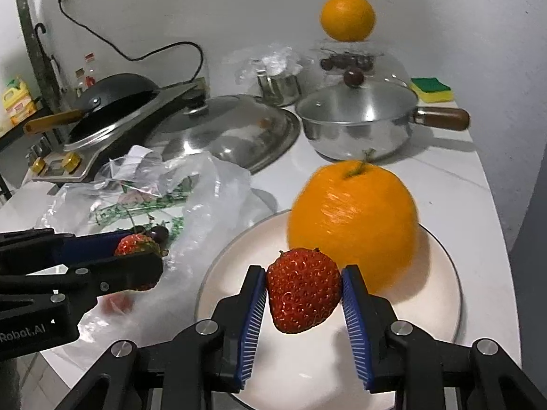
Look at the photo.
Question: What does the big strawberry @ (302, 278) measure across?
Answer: The big strawberry @ (302, 278) measures 2.9 centimeters across.

